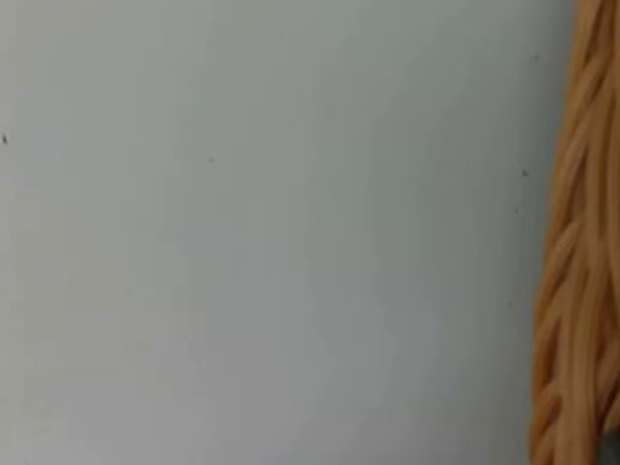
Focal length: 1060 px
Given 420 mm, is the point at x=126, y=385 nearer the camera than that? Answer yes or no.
Yes
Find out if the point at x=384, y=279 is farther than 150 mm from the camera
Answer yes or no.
Yes
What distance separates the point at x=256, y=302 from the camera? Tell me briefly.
Roughly 200 mm.
